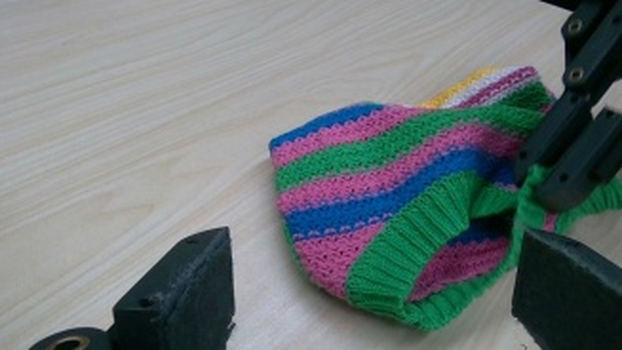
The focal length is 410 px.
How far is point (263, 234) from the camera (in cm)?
19.3
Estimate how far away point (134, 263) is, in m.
0.18
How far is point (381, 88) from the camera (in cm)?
28.7
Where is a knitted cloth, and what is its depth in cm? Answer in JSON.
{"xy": [408, 210], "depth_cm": 16.4}
